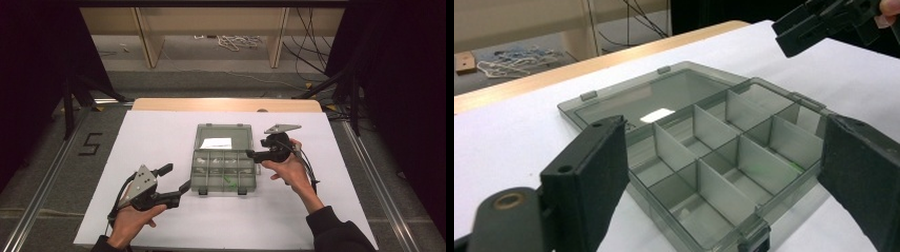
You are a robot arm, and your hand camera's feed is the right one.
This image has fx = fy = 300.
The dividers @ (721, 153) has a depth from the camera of 252 millimetres.
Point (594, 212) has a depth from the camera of 75 millimetres.
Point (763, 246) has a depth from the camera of 200 millimetres.
